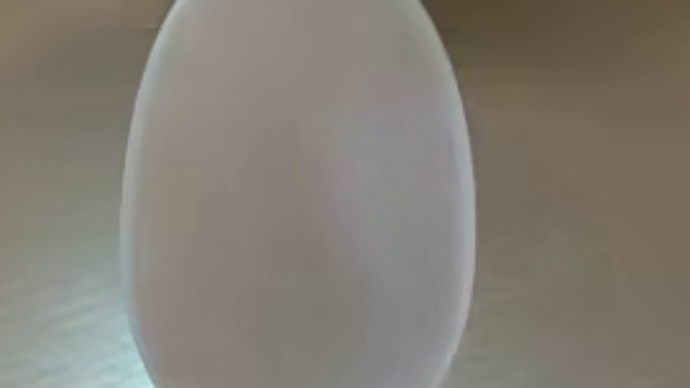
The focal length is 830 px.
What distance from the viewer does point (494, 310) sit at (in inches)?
7.02

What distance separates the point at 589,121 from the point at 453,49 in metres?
0.03

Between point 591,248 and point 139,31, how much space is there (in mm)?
103

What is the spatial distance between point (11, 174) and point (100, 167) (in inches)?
0.77

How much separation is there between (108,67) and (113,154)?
0.02 m

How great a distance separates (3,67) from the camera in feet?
0.55

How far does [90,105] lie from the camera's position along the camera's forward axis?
169 millimetres

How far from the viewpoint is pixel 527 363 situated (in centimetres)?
18.1

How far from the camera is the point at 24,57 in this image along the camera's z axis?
167 mm

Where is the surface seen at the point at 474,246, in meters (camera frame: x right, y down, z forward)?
(0.026, 0.011, 0.175)

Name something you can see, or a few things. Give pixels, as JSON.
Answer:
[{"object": "white spoon", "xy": [297, 220]}]

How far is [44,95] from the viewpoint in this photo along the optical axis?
6.62 inches

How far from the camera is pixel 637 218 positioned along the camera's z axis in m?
0.17

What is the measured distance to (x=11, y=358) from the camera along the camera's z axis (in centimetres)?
17.9

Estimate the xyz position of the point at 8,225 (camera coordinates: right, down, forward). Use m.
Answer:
(-0.072, 0.007, 0.173)
